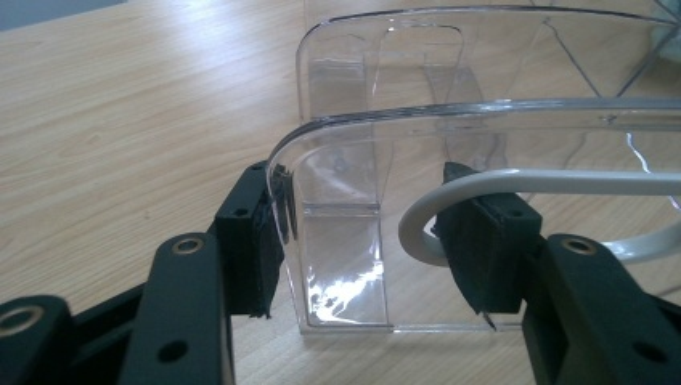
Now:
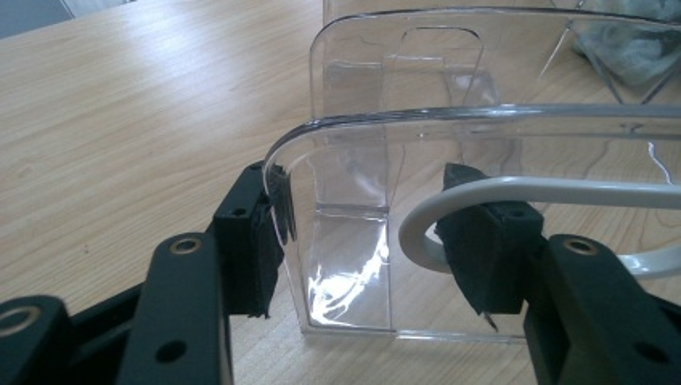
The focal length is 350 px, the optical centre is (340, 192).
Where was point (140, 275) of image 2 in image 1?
hidden
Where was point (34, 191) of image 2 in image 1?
[101, 158]
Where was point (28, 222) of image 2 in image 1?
[95, 185]
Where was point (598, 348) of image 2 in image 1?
on the gripper
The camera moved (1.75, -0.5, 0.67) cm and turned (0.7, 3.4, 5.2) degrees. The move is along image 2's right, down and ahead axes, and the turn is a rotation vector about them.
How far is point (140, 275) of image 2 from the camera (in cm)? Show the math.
Match in image 1: hidden, so can't triangulate
Estimated depth ≈ 19.7 cm
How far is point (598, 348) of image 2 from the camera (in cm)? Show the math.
Match in image 1: it moves with the camera, so can't triangulate
Estimated depth ≈ 5.2 cm
